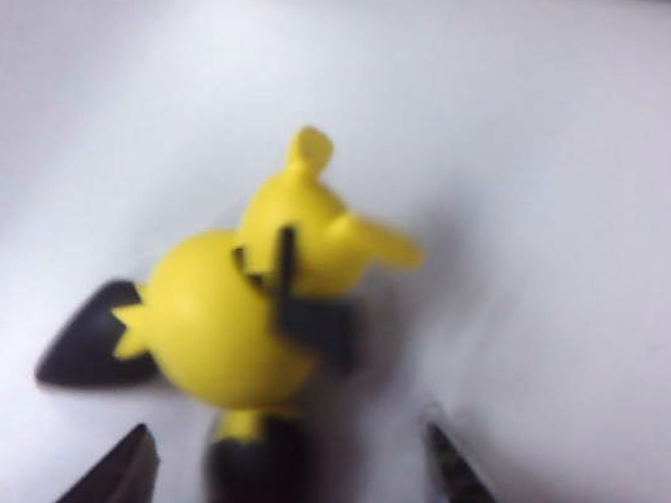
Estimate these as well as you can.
Seen from the camera, the small bright yellow plastic doll at [262, 312] lies at a depth of 91 mm.
From the hand camera's perspective, the small bright yellow plastic doll at [262, 312] is offset from the gripper centerline by 21 mm up.
The off-center distance of the small bright yellow plastic doll at [262, 312] from the gripper centerline is 4 mm left.
